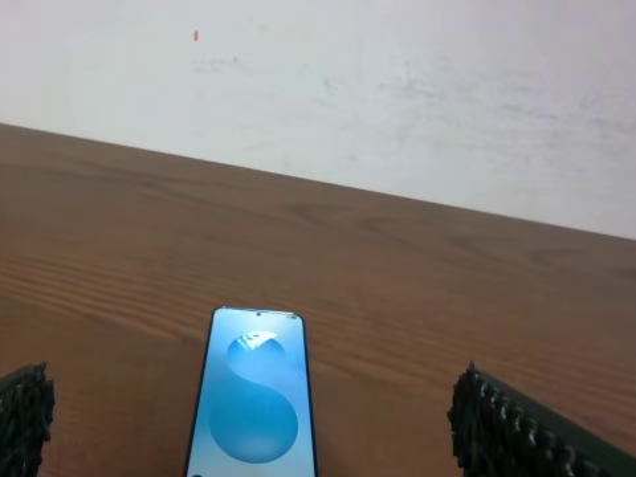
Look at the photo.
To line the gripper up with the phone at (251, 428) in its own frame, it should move 0.3 cm to the left and 14.7 cm down.
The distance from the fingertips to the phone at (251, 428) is 18.6 cm.
